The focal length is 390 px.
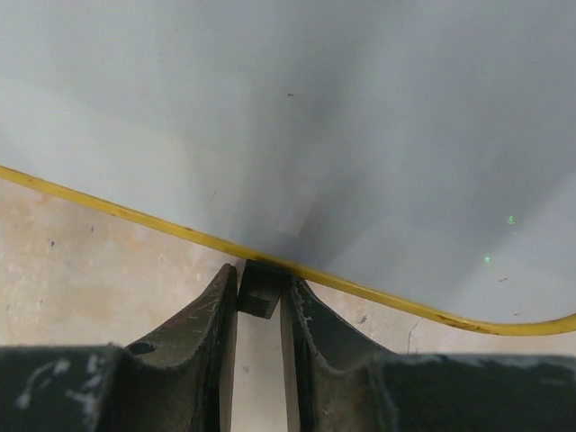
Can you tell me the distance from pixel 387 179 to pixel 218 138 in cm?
5.4

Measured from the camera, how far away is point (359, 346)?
77mm

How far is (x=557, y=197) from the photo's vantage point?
4.46 inches

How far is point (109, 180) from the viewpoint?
0.14 metres

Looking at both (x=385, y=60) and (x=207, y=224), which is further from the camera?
(x=207, y=224)

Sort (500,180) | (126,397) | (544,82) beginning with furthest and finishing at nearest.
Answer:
(500,180), (544,82), (126,397)

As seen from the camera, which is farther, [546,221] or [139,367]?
[546,221]

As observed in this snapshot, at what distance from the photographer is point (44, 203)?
0.15m

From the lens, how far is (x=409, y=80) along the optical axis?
9.7cm

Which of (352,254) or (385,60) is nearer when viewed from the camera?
(385,60)

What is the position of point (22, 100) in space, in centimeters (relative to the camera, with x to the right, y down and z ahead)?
(-9.3, -4.0, 13.1)

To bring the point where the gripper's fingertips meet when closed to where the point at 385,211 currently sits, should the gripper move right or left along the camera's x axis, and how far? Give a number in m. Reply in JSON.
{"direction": "right", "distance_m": 0.042}

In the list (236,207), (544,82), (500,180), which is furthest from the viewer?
(236,207)

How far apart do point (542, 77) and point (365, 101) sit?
4.0cm

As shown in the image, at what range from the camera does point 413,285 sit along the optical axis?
0.495 ft

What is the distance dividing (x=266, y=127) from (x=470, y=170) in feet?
0.20

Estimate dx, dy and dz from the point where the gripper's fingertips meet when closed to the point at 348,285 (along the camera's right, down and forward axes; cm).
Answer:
(3.4, 0.6, 0.4)

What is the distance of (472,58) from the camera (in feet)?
0.30

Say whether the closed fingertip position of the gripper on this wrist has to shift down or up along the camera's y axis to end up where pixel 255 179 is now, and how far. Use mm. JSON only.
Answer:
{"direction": "up", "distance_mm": 34}

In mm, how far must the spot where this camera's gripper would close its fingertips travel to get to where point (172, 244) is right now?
37

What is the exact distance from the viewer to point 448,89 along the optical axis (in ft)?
0.32

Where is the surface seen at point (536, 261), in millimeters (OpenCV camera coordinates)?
(85, 15, 135)

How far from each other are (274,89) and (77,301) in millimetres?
114

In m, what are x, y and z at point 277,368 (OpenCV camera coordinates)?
(-0.004, 0.062, 0.156)

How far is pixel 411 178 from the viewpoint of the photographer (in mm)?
118

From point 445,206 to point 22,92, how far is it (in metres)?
0.15
